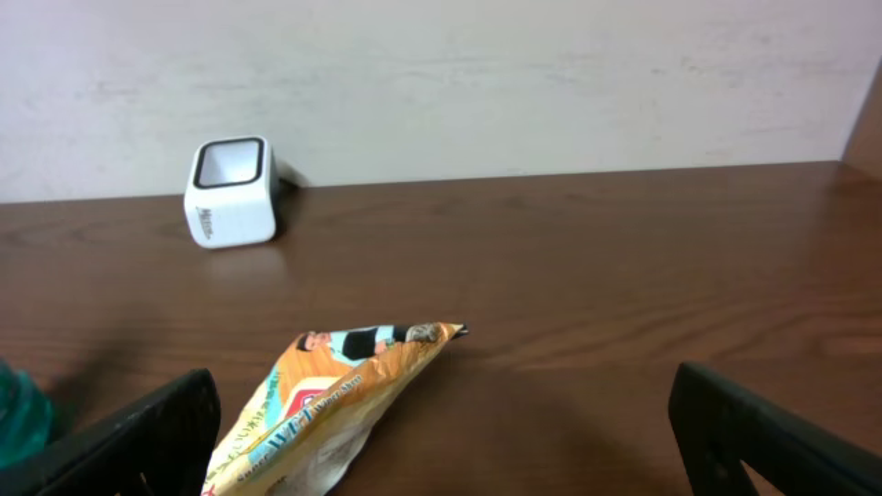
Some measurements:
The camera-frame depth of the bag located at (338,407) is 20.9 centimetres.
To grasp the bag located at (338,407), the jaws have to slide left.
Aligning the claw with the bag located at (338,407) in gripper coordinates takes 4.7 centimetres to the left and 8.4 centimetres down.
